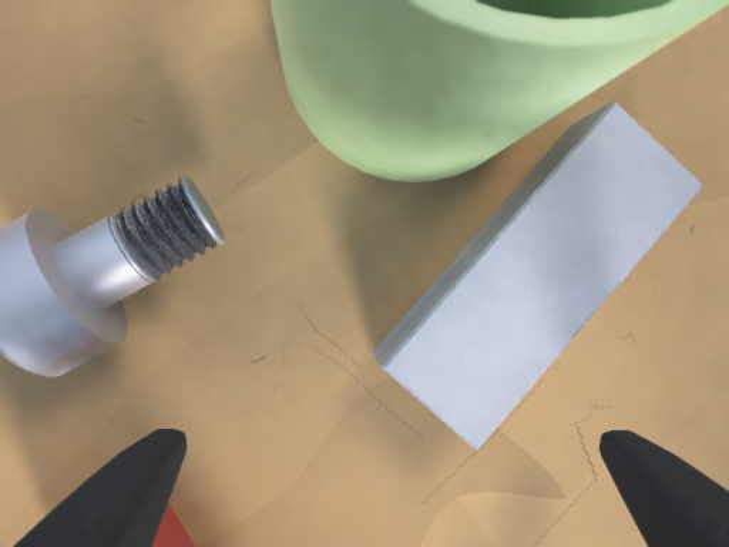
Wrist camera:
From the viewpoint of this photo, the block at (537, 272) is 5.6 in away.
Looking through the camera, the bolt at (91, 274) is about 5.2 in away.
The vector from the bolt at (91, 274) to the point at (163, 94) has a length of 2.3 in.
From where the picture was taken, the point at (163, 94) is about 6.4 in away.
Going straight from the point at (446, 298) to the block at (537, 272) covers 0.9 in.
